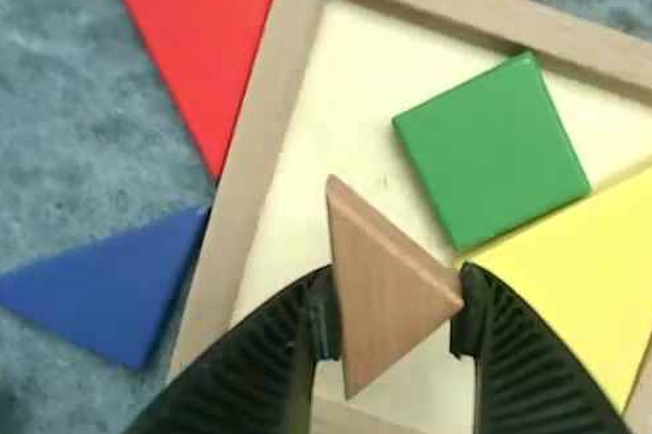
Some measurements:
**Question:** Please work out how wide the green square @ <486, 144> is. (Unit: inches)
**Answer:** 1.4 inches

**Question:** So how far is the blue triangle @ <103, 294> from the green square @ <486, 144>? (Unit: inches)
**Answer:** 4.1 inches

